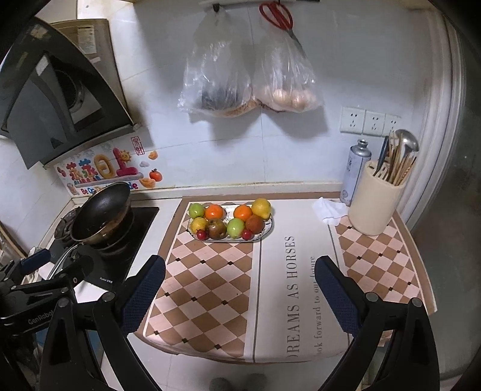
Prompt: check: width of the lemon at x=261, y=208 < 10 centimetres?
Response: yep

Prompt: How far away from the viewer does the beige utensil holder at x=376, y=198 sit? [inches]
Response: 16.5 inches

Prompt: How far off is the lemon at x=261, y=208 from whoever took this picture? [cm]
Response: 56.0 centimetres

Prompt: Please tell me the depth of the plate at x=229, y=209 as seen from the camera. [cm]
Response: 65.2 centimetres

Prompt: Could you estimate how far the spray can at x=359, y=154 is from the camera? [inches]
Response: 18.8 inches

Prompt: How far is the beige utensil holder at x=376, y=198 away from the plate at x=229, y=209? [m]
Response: 0.482 metres

